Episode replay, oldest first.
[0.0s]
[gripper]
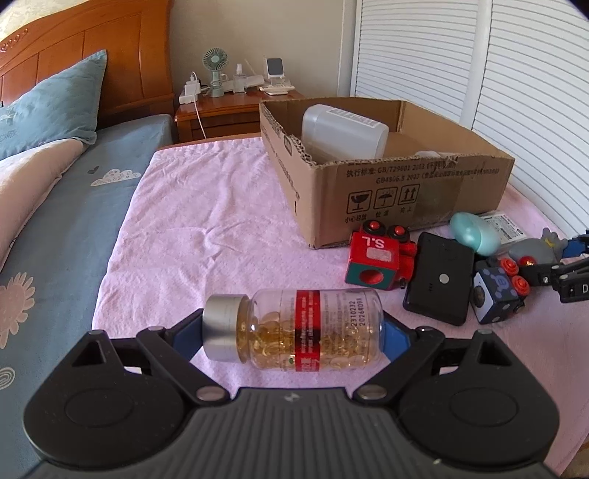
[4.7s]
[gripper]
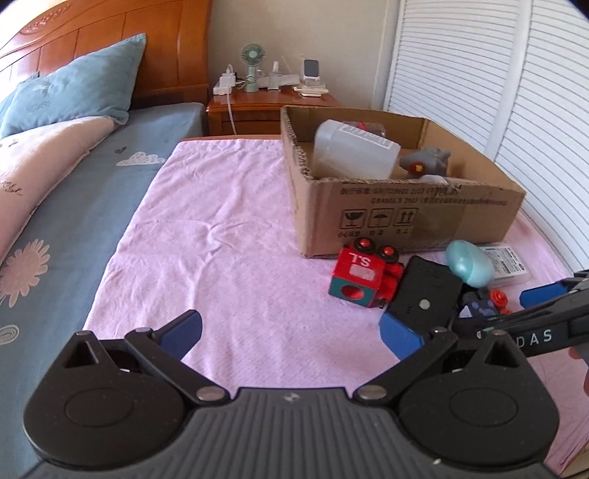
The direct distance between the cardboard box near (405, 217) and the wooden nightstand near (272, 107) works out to 77 centimeters.
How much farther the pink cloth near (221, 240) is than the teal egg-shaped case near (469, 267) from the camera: 5 centimeters.
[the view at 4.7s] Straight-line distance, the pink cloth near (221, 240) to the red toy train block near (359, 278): 13 centimeters.
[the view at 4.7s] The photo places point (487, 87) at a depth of 53 centimeters.
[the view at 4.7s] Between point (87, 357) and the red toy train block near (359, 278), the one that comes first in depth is point (87, 357).
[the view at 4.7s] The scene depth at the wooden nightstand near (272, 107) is 83 centimeters.
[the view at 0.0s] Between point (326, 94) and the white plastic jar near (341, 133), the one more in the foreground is the white plastic jar near (341, 133).
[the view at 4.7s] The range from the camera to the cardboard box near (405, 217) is 22 centimeters.
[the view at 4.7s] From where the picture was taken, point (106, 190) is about 45 centimeters away.
